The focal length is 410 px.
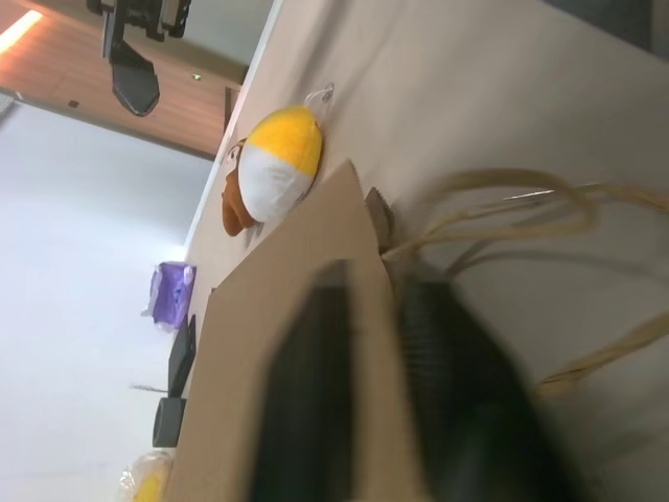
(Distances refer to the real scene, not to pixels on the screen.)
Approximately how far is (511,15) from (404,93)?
0.248 feet

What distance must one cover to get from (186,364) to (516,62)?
59.9cm

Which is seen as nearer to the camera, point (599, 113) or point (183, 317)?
point (599, 113)

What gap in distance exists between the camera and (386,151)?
9.60 inches

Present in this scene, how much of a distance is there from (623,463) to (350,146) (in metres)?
0.236

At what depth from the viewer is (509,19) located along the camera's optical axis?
0.579ft

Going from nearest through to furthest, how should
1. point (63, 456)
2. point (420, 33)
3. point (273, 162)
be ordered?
1. point (420, 33)
2. point (273, 162)
3. point (63, 456)

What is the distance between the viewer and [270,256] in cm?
22.3

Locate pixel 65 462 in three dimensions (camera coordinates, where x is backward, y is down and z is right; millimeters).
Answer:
(-625, 334, -424)

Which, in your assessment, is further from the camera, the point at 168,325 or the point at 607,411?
the point at 168,325

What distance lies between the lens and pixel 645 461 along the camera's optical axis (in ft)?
0.313

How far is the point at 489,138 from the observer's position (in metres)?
0.168

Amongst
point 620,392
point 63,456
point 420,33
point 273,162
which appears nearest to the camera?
point 620,392

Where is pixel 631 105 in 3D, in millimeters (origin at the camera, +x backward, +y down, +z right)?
(-119, -42, 86)

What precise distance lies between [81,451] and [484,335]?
0.781m

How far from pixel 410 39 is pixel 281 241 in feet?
0.486

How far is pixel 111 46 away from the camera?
0.265m

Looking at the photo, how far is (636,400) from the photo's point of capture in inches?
3.92

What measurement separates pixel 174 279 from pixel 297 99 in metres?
0.487

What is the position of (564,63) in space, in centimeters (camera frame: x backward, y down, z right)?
(-14.4, -6.6, 8.1)

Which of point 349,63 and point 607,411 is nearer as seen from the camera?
point 607,411

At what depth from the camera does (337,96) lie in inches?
13.19

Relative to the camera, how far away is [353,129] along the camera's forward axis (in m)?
0.293
